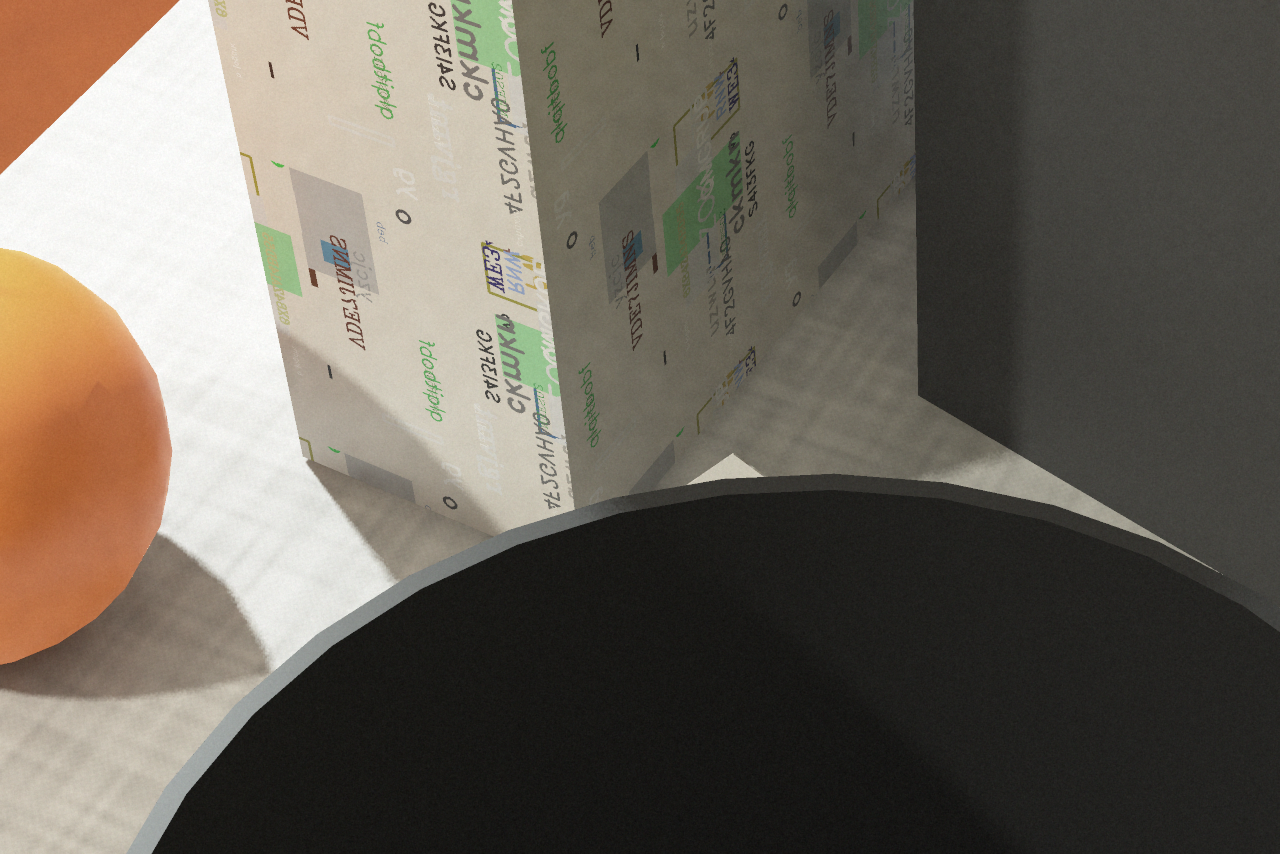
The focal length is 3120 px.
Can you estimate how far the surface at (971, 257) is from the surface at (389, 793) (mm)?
Approximately 157 mm

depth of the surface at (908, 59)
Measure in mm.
Approximately 581 mm

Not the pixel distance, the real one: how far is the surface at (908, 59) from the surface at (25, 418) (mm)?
Approximately 185 mm

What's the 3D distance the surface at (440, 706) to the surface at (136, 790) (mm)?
Approximately 105 mm

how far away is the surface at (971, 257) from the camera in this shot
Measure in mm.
Approximately 526 mm

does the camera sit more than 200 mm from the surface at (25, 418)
Yep

